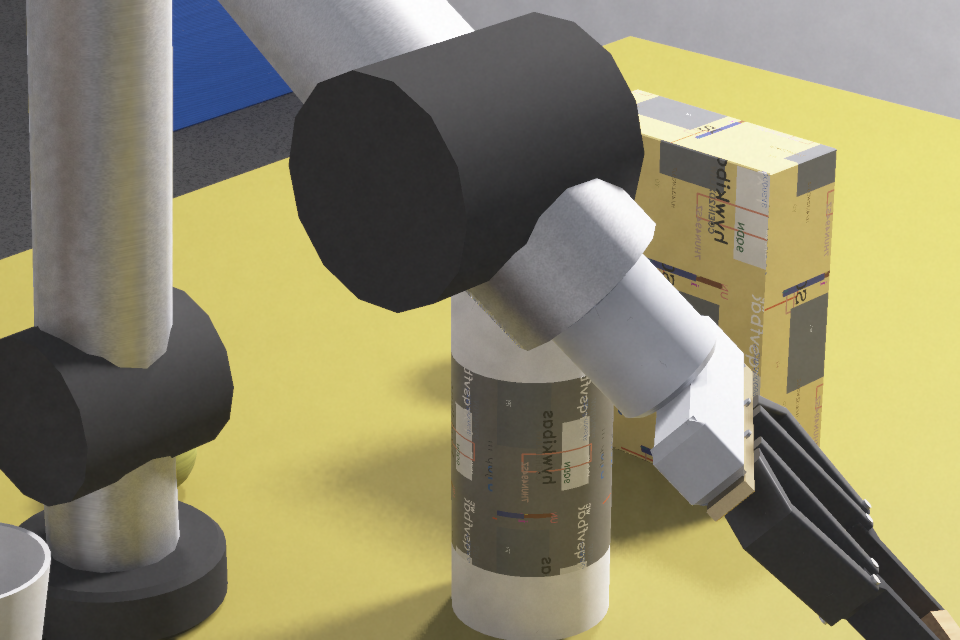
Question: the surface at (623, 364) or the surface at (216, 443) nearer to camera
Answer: The surface at (623, 364).

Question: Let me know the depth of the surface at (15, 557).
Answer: 4.6 ft.

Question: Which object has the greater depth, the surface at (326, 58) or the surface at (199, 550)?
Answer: The surface at (199, 550).

